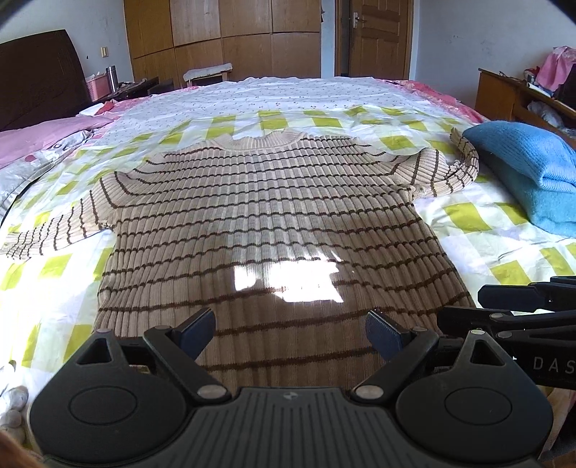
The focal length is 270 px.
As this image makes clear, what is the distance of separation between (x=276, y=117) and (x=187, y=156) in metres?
0.24

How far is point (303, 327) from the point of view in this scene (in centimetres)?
18.8

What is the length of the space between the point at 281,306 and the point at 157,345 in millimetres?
124

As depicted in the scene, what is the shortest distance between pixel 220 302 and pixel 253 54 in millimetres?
2362

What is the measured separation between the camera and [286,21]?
164.2 cm

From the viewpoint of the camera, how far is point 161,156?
1.322 feet

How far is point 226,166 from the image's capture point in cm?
37.7

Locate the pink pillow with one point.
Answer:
(47, 133)

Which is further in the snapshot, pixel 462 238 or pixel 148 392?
pixel 462 238

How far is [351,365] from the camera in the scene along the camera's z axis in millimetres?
169

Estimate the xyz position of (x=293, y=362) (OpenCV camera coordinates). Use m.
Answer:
(0.003, 0.077, 0.174)

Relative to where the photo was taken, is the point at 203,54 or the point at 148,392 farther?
the point at 203,54

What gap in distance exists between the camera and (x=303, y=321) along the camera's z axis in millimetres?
191

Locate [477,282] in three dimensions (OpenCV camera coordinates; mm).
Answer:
(196, 33, 229)

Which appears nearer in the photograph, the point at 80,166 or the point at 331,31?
the point at 80,166

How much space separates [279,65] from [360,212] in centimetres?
226.3

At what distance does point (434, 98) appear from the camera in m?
0.89

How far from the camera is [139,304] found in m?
0.21
